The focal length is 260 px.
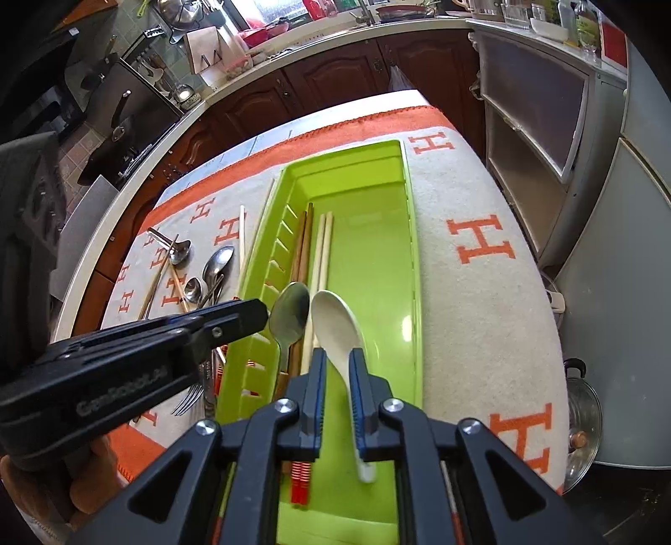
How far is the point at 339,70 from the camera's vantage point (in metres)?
0.689

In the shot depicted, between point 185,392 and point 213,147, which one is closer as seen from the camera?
point 185,392

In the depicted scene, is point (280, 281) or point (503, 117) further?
point (503, 117)

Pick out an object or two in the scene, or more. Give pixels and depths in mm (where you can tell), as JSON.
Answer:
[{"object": "fork", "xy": [188, 398], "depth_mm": 196}, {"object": "white ceramic spoon", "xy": [335, 323], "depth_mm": 167}, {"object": "steel pot", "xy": [580, 415]}]

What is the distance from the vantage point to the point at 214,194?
14.65 inches

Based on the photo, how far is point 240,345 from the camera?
15.7 cm

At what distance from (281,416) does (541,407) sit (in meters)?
0.149

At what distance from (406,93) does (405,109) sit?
0.315 ft

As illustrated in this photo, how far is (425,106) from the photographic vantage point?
295mm

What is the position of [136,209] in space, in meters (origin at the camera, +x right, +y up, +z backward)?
(-0.551, 0.218, -0.523)

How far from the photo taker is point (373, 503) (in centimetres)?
11.4

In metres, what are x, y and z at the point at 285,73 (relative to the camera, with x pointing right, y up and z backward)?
(-0.190, 0.807, -0.692)

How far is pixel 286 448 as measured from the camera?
66 millimetres

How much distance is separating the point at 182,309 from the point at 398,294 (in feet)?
0.796

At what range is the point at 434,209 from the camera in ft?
0.666

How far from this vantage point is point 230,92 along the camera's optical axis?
2.426ft

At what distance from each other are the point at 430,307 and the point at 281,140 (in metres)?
0.389

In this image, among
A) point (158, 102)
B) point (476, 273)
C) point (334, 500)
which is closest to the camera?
point (334, 500)
